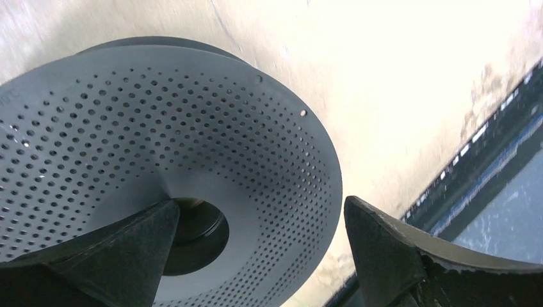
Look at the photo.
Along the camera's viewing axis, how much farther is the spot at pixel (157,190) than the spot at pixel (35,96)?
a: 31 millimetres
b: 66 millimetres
a
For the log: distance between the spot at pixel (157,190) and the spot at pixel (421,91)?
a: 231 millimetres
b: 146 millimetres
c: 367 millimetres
a
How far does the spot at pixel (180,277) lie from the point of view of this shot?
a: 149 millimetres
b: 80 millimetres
a
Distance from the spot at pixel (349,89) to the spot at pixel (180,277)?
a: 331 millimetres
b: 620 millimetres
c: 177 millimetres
c
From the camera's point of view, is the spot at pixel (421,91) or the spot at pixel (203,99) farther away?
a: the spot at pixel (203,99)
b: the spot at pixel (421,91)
b
